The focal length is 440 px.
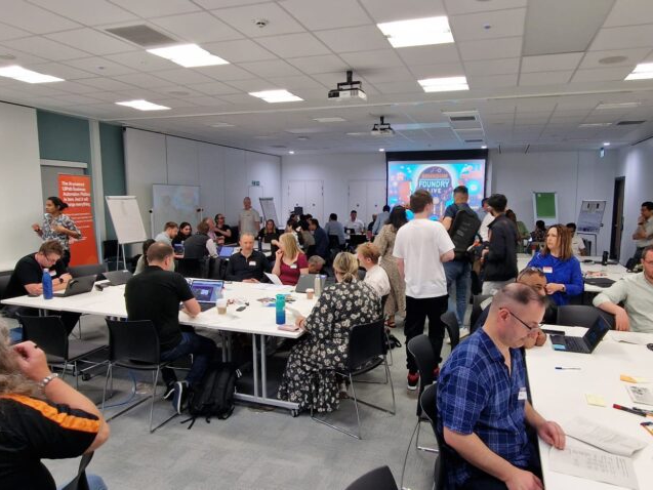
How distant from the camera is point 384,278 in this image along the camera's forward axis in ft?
13.6

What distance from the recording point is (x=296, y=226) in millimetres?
9810

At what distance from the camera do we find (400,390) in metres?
3.88

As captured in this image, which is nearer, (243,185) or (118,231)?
(118,231)

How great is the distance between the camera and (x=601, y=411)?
1.83 meters

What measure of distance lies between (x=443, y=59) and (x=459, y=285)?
2.55m

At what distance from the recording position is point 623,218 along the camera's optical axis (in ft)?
35.1

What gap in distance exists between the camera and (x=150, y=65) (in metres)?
4.93

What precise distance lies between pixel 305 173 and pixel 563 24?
12244 millimetres

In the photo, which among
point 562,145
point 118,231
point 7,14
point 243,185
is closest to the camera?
point 7,14

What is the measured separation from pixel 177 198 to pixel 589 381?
963 centimetres

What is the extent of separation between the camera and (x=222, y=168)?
40.2 feet

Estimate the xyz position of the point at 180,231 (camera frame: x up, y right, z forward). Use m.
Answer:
(0.27, -2.76, 8.88)

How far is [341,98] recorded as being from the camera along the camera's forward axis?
16.5 feet

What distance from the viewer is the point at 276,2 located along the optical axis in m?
3.23

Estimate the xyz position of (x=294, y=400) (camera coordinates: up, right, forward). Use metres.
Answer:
(-1.21, -0.23, 3.48)

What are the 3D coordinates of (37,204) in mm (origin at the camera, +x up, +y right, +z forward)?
(652, -4583, 7630)

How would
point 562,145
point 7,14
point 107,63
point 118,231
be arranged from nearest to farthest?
point 7,14 < point 107,63 < point 118,231 < point 562,145

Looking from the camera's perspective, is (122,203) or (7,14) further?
(122,203)

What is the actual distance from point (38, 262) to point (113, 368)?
1.28 m

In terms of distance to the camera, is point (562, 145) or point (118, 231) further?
point (562, 145)

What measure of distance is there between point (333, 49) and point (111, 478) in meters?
3.80

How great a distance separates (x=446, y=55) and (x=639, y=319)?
9.62 feet
